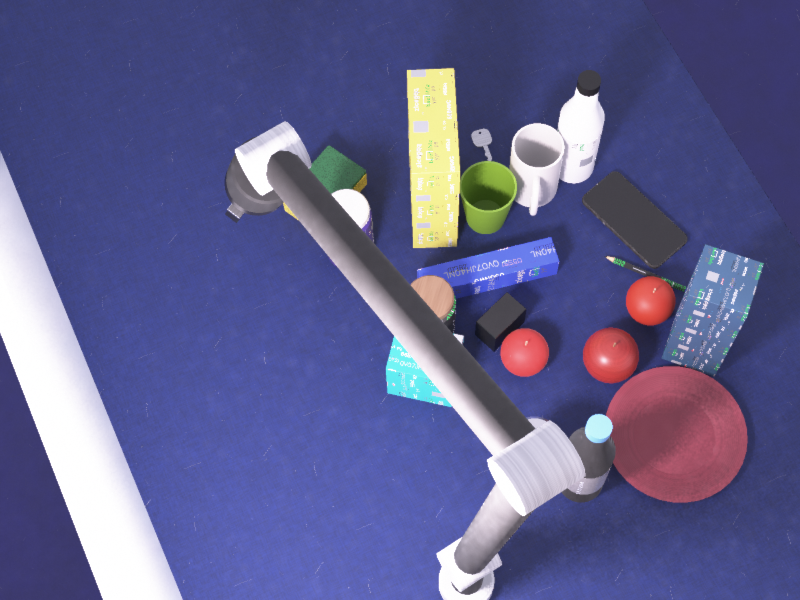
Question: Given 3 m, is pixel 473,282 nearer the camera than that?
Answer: Yes

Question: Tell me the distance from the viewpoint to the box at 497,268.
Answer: Roughly 1.96 m

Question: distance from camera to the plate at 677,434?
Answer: Roughly 1.91 m

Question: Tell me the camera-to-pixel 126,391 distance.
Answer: Roughly 1.95 m

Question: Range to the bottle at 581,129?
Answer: Roughly 1.92 m

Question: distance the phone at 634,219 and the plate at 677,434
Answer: Roughly 0.32 m

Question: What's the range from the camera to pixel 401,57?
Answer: Roughly 2.14 m

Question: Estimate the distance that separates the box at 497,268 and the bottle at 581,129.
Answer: Roughly 0.22 m

